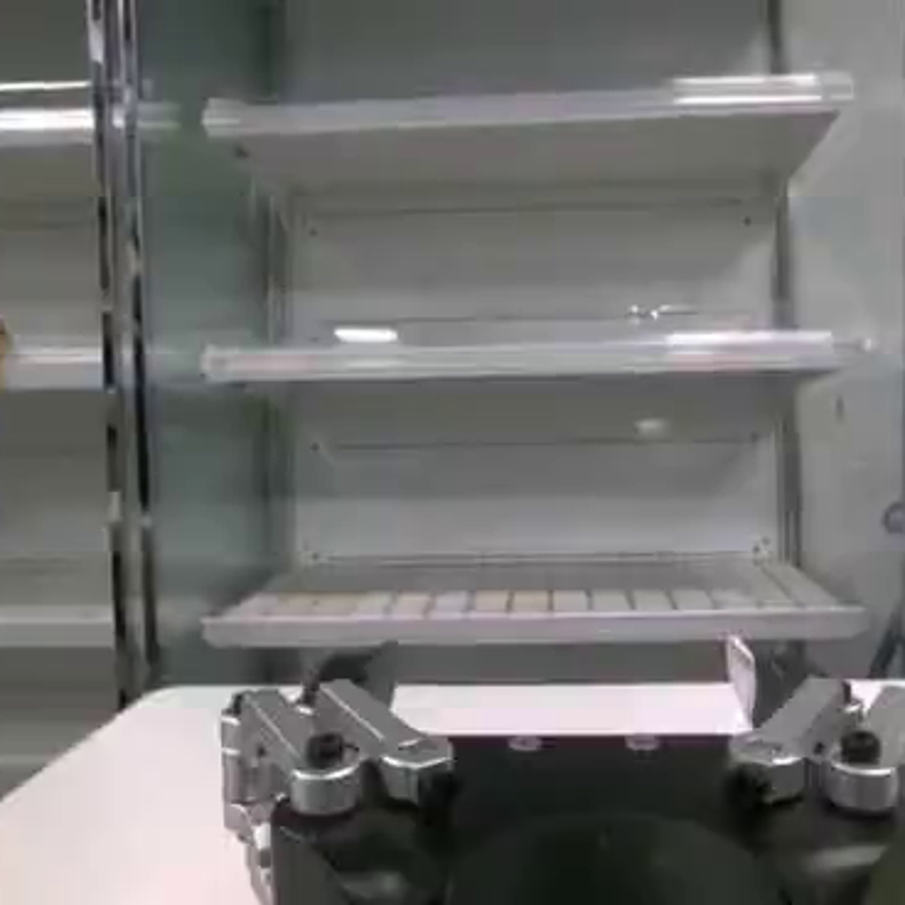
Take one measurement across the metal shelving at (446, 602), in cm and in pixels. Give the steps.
True size ≈ 87.8 cm
Edges: (234, 606), (831, 596)
Size in pixels = √((831 − 234)² + (606 − 596)²) = 597 px
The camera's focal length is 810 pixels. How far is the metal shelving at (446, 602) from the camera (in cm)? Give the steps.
Depth = focal length × true size / size in pixels = 810 × 87.8 / 597 = 119.1 cm
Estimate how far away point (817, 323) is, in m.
1.309
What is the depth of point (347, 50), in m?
1.487
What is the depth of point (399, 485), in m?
1.472
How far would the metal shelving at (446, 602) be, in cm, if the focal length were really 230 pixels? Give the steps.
Depth = focal length × true size / size in pixels = 230 × 87.8 / 597 = 33.8 cm
